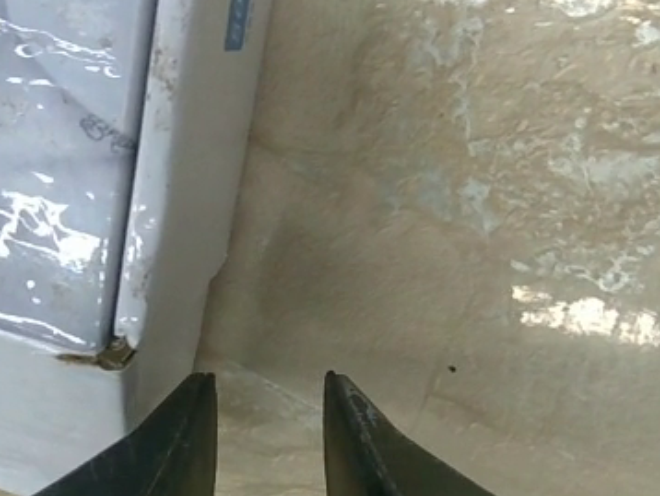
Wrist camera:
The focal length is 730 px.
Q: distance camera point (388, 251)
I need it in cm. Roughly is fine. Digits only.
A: 17
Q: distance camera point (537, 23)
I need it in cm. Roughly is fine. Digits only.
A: 16
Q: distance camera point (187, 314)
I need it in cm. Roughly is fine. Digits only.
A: 15
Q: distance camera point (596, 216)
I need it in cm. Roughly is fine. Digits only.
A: 17
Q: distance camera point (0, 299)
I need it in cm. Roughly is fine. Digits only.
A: 12
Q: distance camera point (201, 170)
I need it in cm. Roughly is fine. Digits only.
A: 13
